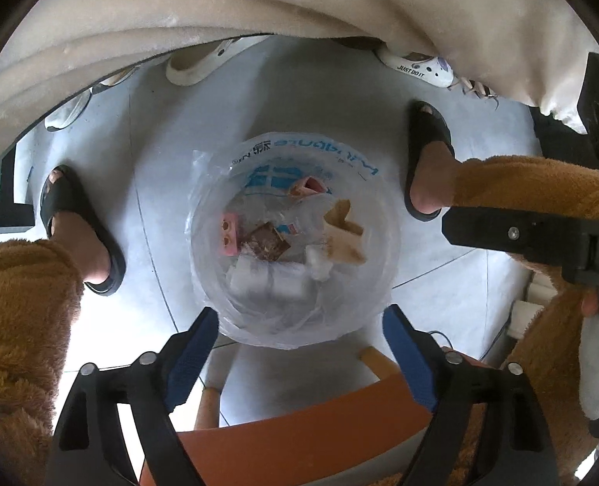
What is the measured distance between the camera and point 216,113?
36.0 centimetres

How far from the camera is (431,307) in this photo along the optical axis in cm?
50.3

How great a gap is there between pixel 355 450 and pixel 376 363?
0.248m

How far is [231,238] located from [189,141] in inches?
7.44

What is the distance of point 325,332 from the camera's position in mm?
269

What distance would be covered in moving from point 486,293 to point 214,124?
32.52 inches

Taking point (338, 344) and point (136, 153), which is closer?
point (136, 153)

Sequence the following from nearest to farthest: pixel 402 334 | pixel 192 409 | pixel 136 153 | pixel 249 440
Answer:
pixel 402 334 → pixel 249 440 → pixel 136 153 → pixel 192 409

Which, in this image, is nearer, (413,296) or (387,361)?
(387,361)

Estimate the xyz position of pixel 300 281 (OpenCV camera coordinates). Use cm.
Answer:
(0.2, 6.1, 37.7)

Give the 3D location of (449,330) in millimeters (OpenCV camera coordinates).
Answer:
(410, 237, 530)

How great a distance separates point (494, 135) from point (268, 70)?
0.721m

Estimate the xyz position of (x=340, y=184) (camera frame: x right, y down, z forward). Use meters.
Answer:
(0.056, -0.081, 0.323)

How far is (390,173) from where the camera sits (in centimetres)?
44.6

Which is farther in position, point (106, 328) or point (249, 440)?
point (106, 328)

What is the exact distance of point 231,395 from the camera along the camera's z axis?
40.6cm

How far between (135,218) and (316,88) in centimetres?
41.0

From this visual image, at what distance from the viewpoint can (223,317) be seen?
231 mm

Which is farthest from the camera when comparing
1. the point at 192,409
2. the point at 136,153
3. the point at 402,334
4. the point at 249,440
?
the point at 192,409

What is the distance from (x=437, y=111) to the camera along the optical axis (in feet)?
1.433

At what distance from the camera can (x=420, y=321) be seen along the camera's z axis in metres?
0.498

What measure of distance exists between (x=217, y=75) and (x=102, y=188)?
300 millimetres

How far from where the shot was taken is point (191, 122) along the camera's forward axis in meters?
0.352
